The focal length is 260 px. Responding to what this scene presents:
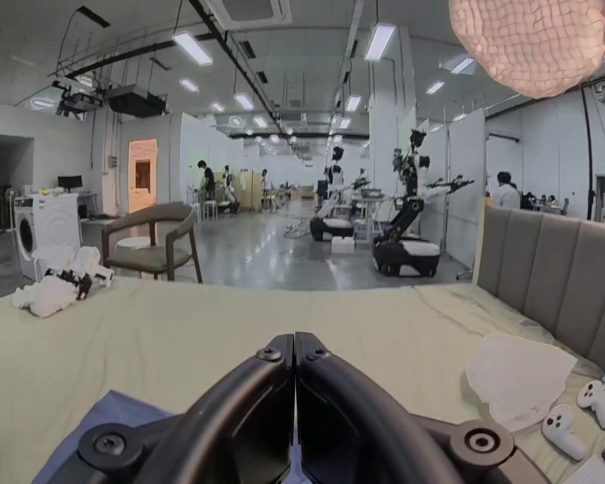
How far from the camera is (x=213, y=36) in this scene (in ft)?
11.504

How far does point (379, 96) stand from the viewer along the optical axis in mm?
5382

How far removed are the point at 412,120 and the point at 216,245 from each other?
360.0cm

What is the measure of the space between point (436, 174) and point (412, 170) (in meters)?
1.360

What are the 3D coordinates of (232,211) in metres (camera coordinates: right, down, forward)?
(-1.994, -0.844, 7.235)

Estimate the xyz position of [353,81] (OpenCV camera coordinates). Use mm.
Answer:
(1420, -4337, 6184)

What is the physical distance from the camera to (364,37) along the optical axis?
5.032 meters

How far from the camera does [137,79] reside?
549.3cm

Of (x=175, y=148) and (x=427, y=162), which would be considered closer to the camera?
(x=427, y=162)

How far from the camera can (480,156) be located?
219.4 centimetres

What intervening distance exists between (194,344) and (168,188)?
7059mm

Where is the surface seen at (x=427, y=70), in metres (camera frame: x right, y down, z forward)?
(3.472, -4.628, 5.622)

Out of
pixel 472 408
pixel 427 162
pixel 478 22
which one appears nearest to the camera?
pixel 472 408

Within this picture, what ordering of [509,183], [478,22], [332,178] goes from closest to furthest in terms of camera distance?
[478,22], [509,183], [332,178]

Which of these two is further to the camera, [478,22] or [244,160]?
[244,160]

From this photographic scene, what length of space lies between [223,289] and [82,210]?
286.88 inches

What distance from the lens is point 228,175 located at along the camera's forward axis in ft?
23.187

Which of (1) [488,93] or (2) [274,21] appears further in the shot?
(1) [488,93]

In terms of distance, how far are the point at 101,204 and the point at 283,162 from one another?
5.526 metres

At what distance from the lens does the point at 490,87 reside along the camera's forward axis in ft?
18.373

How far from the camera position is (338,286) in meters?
2.394

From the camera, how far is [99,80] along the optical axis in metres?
4.896

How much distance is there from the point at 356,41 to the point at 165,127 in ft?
18.441
